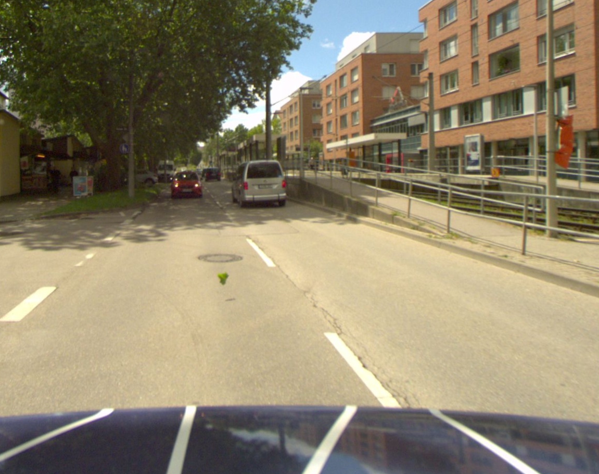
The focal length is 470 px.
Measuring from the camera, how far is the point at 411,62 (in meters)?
59.6

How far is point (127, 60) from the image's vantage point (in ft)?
68.3

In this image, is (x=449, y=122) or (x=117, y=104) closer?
(x=117, y=104)

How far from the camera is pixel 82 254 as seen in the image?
29.4ft

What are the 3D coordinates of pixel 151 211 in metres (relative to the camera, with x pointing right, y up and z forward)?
(-5.99, 0.97, 18.13)

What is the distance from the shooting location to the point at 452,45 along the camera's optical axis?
40.6 metres

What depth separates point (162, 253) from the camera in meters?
9.32

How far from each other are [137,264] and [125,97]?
18546 mm

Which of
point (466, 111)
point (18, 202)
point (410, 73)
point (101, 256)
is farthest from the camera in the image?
point (410, 73)

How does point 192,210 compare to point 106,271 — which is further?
point 192,210

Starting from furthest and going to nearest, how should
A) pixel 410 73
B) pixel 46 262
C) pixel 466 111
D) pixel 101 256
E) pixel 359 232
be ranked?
pixel 410 73
pixel 466 111
pixel 359 232
pixel 101 256
pixel 46 262

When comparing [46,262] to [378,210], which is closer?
[46,262]

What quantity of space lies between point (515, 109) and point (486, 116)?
304 centimetres

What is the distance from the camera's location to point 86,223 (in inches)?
554

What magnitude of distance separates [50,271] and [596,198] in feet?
57.6

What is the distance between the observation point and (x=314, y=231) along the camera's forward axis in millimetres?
12286

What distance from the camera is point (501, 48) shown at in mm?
34320

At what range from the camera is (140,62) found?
2318cm

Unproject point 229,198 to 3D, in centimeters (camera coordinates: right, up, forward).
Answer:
(-374, 194, 2410)

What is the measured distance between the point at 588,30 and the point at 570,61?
179 centimetres

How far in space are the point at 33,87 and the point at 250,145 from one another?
71.5 feet

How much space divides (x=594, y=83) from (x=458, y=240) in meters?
23.1

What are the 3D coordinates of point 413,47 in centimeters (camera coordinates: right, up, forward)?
(1322, 2323, 5970)
